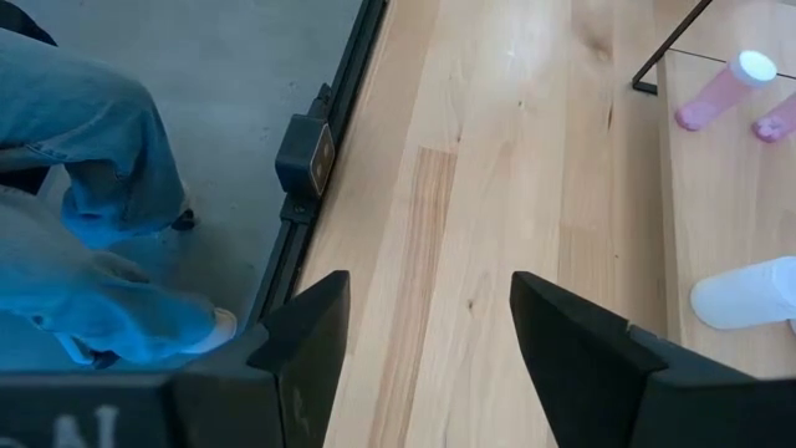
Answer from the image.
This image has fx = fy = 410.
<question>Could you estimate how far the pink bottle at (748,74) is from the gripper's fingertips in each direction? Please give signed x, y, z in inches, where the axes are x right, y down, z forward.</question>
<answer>9.0, -4.8, 6.4</answer>
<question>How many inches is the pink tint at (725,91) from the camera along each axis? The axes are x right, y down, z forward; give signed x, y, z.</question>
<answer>9.4, -3.8, 11.4</answer>
